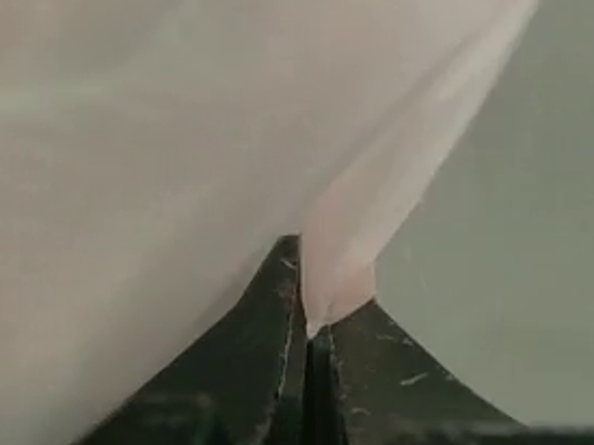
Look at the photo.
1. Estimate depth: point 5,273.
27.1 centimetres
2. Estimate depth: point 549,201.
29.9 centimetres
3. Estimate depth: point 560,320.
31.0 centimetres
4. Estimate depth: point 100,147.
27.2 centimetres
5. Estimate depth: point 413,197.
29.1 centimetres
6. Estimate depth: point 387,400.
8.1 centimetres
